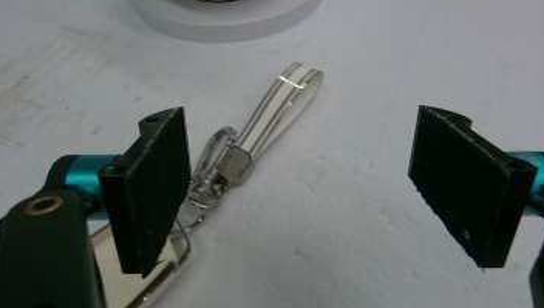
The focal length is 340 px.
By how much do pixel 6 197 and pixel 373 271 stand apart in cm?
18.9

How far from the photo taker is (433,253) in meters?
0.155

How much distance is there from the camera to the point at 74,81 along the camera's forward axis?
0.226 meters

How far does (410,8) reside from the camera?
0.268 m

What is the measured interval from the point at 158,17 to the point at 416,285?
240 mm

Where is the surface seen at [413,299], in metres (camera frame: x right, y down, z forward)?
(0.060, 0.062, 0.144)

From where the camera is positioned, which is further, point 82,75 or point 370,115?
point 82,75

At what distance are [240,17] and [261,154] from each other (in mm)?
114

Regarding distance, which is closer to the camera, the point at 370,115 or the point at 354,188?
the point at 354,188

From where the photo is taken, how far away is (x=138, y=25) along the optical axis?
26.2cm

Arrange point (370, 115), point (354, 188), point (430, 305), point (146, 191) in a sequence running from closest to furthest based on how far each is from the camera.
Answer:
point (146, 191), point (430, 305), point (354, 188), point (370, 115)

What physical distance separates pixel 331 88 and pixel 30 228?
0.184m

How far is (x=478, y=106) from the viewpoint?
206 mm

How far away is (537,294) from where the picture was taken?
0.071 metres

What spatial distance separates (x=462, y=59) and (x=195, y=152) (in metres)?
0.193

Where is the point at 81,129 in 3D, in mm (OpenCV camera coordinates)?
(-115, -15, 201)

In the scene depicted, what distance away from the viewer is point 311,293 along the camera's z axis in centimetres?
14.6

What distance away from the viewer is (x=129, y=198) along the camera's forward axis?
0.073m

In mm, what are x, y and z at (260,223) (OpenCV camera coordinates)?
(-6, 34, 165)

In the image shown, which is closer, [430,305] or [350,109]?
[430,305]

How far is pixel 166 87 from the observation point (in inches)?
8.69

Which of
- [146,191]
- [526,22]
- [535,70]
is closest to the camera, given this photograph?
[146,191]

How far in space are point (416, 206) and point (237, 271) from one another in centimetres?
9.3
